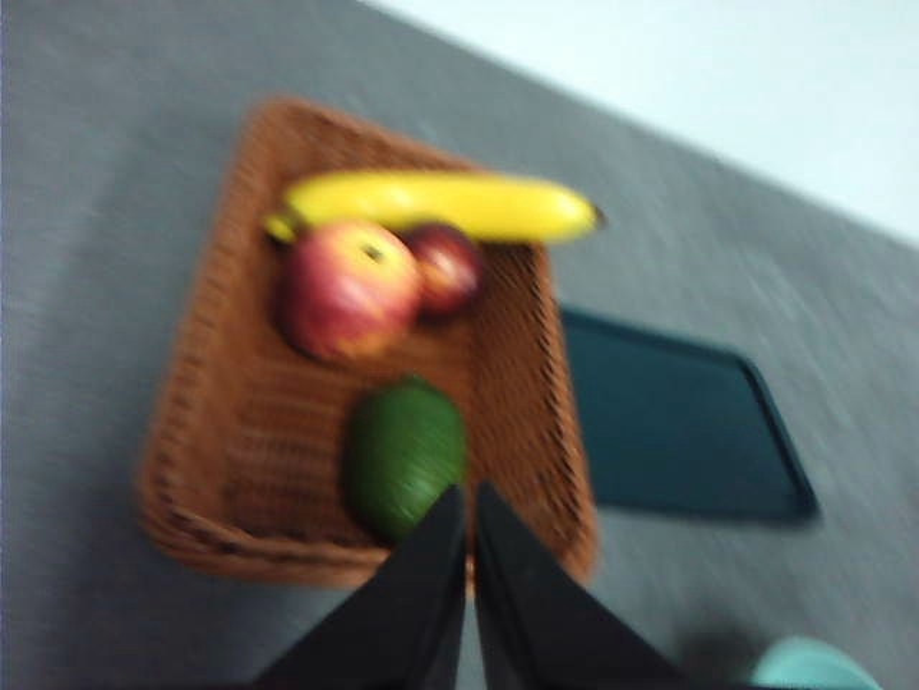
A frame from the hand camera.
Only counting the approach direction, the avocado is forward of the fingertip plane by 15 centimeters.
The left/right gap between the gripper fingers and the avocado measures 3 centimeters left.
